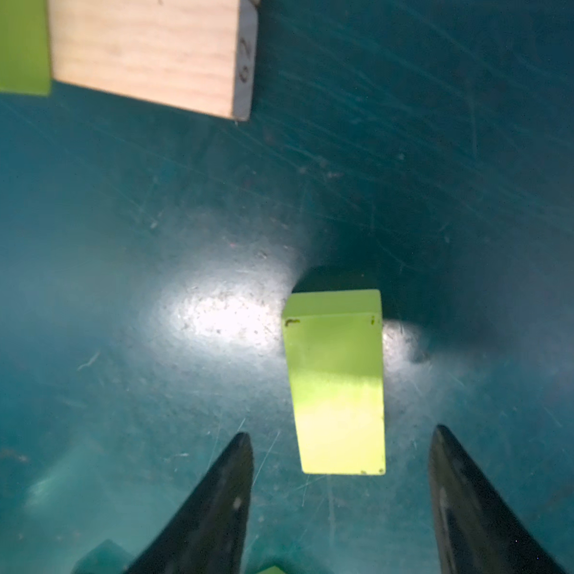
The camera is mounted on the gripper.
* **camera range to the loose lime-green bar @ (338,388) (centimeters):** 10
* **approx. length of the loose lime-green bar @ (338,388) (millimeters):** 62
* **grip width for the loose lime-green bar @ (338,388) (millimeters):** 29
